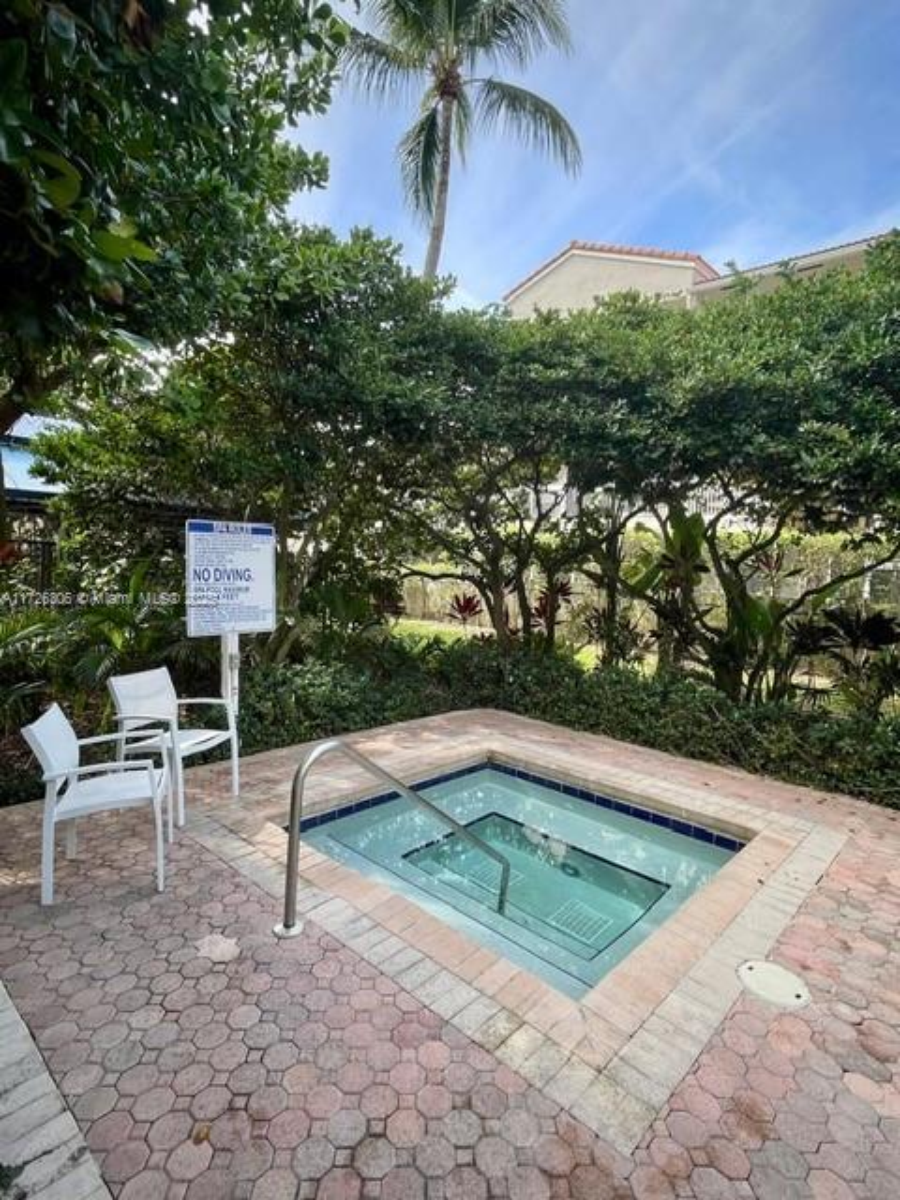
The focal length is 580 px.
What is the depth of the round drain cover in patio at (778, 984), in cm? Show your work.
Edge pixels: (739, 966), (809, 1002)
Actual size ≈ 35.2 cm
Size in pixels = √((809 − 739)² + (1002 − 966)²) = 79 px
Distance from the camera = focal length × actual size / size in pixels = 580 × 35.2 / 79 = 258.4 cm
